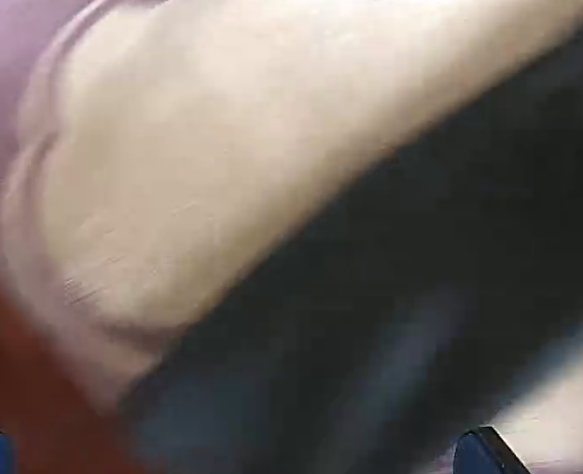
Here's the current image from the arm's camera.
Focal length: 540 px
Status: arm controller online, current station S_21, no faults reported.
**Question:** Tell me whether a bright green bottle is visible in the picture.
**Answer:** No, there isn't one.

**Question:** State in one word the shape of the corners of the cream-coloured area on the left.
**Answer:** Rounded

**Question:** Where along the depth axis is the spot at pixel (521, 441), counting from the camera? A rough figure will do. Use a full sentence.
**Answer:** Seen from the camera, the spot at pixel (521, 441) lies at a depth of 0.19 meters.

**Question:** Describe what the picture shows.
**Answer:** A blurry close-up shows a cream-coloured surface with a mauve border beside a broad dark area, with a reddish-brown patch at the lower left.

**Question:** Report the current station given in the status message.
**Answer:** S_21

